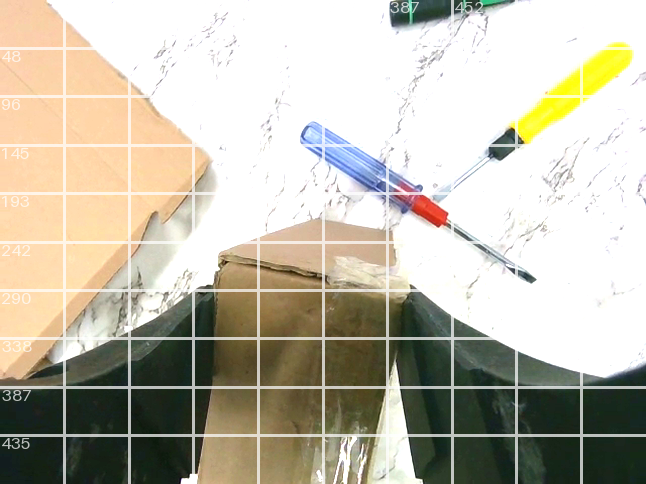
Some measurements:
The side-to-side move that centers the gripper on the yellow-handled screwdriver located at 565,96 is 161 mm right.
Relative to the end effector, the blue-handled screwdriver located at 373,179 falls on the right.
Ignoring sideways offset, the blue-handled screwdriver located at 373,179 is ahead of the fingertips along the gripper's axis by 135 mm.
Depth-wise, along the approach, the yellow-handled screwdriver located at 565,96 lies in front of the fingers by 154 mm.
